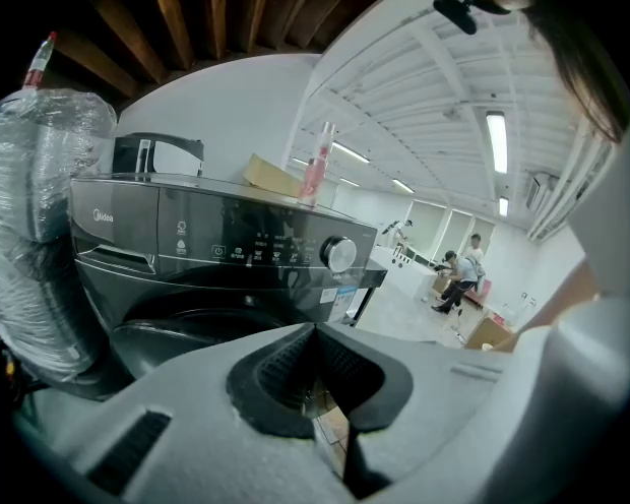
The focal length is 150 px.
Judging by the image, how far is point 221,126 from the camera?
1.011 m

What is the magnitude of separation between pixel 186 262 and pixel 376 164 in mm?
5129

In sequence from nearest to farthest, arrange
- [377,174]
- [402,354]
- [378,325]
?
[402,354] → [378,325] → [377,174]

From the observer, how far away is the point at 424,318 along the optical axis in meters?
2.171

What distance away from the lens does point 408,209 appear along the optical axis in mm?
5130

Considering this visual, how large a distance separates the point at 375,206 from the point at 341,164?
2.007 m

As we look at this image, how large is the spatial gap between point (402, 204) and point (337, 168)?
279.1cm

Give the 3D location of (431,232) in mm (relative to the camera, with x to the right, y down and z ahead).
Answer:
(4191, -695, 4749)

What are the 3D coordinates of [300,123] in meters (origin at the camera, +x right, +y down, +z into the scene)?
(-0.346, -3.036, 2.973)

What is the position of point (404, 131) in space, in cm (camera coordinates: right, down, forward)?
(162.5, -216.2, 209.3)

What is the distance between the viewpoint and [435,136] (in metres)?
1.809

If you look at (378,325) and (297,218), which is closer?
(297,218)

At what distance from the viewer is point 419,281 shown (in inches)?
105.18

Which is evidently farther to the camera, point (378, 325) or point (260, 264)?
point (378, 325)

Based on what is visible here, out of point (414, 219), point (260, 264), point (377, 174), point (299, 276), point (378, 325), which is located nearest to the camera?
point (260, 264)

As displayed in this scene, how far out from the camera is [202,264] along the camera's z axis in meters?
0.185

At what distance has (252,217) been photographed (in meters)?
0.193

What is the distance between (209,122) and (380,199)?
5.675 metres

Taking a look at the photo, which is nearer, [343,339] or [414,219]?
[343,339]

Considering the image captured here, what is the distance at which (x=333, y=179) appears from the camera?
514.9cm

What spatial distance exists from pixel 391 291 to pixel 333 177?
4.220m

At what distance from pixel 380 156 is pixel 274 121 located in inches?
131.63

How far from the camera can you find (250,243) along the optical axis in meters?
0.203
